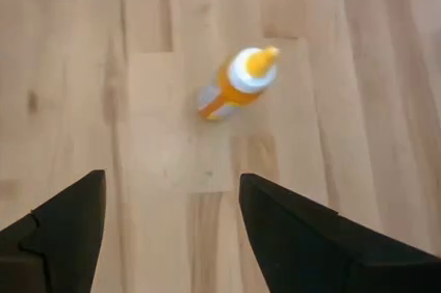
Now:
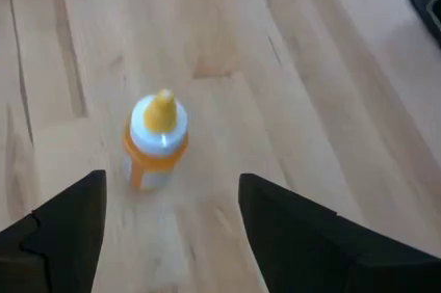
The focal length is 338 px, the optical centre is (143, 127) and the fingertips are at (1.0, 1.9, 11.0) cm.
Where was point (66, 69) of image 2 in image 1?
[160, 6]
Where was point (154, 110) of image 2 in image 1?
[261, 59]
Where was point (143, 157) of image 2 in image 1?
[232, 91]
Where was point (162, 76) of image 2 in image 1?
[238, 29]
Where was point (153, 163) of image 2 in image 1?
[238, 97]
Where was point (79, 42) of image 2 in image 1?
out of view
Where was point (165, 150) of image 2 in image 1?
[251, 89]
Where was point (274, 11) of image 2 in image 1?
out of view
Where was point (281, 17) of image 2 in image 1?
[350, 0]
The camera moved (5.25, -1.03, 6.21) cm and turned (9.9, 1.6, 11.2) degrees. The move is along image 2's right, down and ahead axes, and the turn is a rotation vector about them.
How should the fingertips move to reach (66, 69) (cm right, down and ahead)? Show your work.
Same point in image 1: (160, 6)
Lens distortion: small
Without the rotation = (160, 6) rotated by (-9.9, -1.6, -11.2) degrees = (133, 68)
Parallax in x = 133 - 66 = 67 px
Pixels from centre = 133 - 143 = -10 px
Depth = (focal length * move right - pixels from centre * move ahead) / parallax = (338 * 5.25 - (-10) * 6.21) / 67 = (1774.5 - (-62.1)) / 67 = 1836.6 / 67 = 27.4 cm
Right of the camera = (x - centre x) * depth / focal length = (66 - 143) * 27.4 / 338 = -6.2 cm
Down from the camera = (y - centre y) * depth / focal length = (69 - 127) * 27.4 / 338 = -4.7 cm
Offset = (right, down, depth) - fingertips = (-6.2, -4.7, 27.4) - (1.0, 1.9, 11.0) = (-7.2, -6.6, 16.4) cm
If I closed now, would that point be between the fingertips? no
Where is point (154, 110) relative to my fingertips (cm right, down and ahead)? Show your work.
Same point in image 1: (261, 59)
Lens distortion: small
Without the rotation = (261, 59) rotated by (-9.9, -1.6, -11.2) degrees = (238, 98)
Parallax in x = 238 - 154 = 84 px
Pixels from centre = 238 - 143 = 95 px
Depth = (focal length * move right - pixels from centre * move ahead) / parallax = (338 * 5.25 - 95 * 6.21) / 84 = (1774.5 - 589.95) / 84 = 1184.55 / 84 = 14.1 cm
Right of the camera = (x - centre x) * depth / focal length = (154 - 143) * 14.1 / 338 = 0.5 cm
Down from the camera = (y - centre y) * depth / focal length = (110 - 127) * 14.1 / 338 = -0.7 cm
Offset = (right, down, depth) - fingertips = (0.5, -0.7, 14.1) - (1.0, 1.9, 11.0) = (-0.5, -2.6, 3.1) cm
If I closed now, would that point be between the fingertips? no
